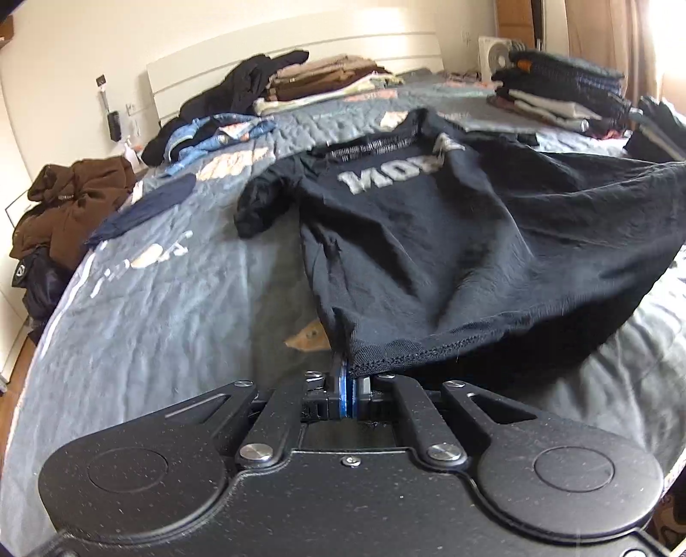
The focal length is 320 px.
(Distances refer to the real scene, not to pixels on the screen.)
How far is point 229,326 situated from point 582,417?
331 millimetres

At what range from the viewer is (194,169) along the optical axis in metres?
0.827

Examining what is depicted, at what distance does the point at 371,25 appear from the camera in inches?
56.29

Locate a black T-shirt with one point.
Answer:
(450, 240)

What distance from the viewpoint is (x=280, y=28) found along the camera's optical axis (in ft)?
4.353

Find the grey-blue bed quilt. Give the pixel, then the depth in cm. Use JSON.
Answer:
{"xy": [172, 309], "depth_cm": 34.6}

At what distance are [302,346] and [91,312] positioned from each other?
0.369 m

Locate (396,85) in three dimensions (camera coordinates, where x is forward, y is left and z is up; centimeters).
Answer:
(137.2, -23.0, 97.8)

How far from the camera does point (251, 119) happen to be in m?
1.043

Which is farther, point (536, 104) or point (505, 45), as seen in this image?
point (505, 45)

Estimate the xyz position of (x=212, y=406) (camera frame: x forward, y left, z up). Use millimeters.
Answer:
(85, 41, -37)

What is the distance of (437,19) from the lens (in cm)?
149.0

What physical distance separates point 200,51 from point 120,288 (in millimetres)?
1616

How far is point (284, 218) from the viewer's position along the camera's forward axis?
1.510 ft

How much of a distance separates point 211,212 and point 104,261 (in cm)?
24.8

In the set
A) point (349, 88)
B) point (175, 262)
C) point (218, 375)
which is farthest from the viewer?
point (349, 88)

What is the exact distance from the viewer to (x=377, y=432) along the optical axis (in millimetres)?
199

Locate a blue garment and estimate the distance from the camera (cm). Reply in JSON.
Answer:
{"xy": [215, 137], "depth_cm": 92.4}

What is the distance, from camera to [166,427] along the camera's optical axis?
0.066m

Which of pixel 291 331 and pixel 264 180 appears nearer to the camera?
pixel 291 331
